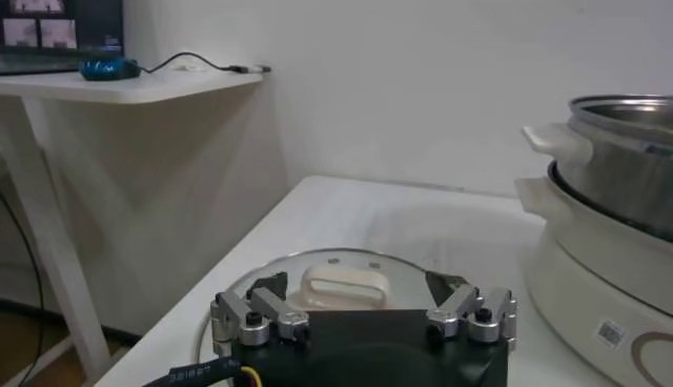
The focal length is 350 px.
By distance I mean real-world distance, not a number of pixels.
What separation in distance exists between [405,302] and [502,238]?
23.2 cm

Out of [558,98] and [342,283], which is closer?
[342,283]

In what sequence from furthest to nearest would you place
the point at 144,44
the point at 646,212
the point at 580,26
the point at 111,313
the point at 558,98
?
1. the point at 111,313
2. the point at 144,44
3. the point at 558,98
4. the point at 580,26
5. the point at 646,212

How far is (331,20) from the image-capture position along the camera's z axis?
0.651 m

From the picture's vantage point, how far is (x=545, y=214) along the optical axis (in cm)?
32.4

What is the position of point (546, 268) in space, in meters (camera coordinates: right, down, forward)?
(0.215, 0.075, 0.356)

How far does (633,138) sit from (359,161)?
521mm

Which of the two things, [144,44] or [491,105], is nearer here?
[491,105]

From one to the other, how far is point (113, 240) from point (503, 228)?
110.3cm

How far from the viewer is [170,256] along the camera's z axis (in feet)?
3.341

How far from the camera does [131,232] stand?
1.031 metres

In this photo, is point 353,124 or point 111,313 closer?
point 353,124

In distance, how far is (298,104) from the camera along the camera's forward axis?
73.2 centimetres

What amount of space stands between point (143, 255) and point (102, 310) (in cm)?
39.7

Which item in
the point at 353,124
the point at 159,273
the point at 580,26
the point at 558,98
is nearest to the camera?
the point at 580,26

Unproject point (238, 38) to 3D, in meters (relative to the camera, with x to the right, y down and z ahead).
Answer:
(-0.212, -0.330, 0.717)

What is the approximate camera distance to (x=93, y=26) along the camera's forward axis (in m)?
0.736

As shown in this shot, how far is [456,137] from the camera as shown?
66.4 centimetres

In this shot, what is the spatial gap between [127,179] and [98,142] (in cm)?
12.3

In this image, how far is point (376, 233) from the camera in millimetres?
535

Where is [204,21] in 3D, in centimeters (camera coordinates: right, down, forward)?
(-28.6, -37.0, 72.5)

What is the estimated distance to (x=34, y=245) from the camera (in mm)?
1213

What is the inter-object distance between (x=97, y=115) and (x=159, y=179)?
229 mm
